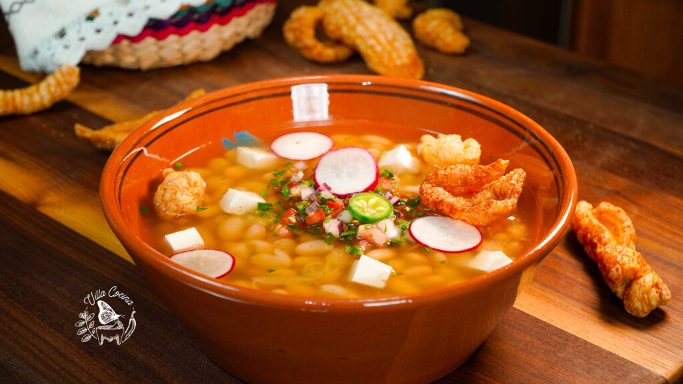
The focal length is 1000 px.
Estimate the distance from the camera to the queso fresco cube @ (239, 201). (Unit: inches) Leave out the unit. Answer: 17.7
Okay, and how long is the radish slice @ (445, 234)? (Unit: inches) Leave out the unit. Answer: 1.2
How long is it, the white cheese cube @ (488, 261)? (Unit: inches) Leave out the unit. Answer: 0.8
Longest visible extent of the queso fresco cube @ (239, 201)? (Unit: inches) Leave out the unit. Answer: 0.8
